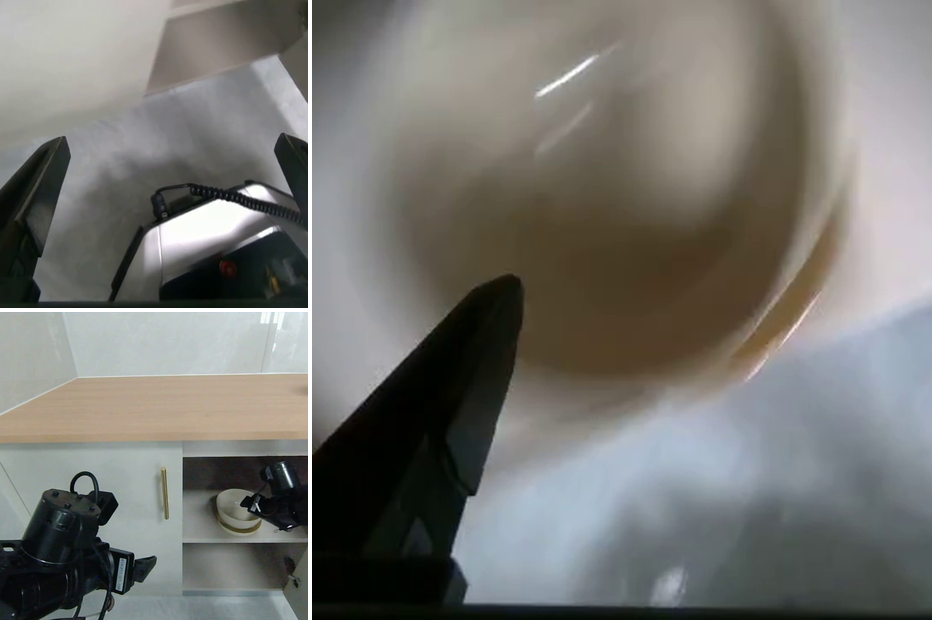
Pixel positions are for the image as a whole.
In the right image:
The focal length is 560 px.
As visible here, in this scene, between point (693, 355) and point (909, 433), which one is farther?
point (909, 433)

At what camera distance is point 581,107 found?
267mm

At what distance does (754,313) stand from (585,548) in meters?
0.564

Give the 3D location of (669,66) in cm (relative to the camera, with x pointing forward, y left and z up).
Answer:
(24.9, -2.1, 10.8)

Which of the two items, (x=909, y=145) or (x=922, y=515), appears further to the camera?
(x=922, y=515)

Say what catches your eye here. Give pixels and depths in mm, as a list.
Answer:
- bowl (614, 205): 266 mm

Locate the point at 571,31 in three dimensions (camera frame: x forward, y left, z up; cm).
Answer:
(27.0, 2.3, 13.1)

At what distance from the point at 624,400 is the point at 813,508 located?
410 mm

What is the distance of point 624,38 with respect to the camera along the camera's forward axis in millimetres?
258

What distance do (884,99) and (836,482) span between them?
0.461 m

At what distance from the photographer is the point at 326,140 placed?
332 millimetres

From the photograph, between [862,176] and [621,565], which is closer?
[862,176]

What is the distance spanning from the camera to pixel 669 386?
25.1 cm

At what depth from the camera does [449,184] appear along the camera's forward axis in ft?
0.982

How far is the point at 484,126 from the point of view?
0.290 metres

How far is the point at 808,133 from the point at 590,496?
0.573 m

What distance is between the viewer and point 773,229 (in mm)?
233

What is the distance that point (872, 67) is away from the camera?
20.9cm
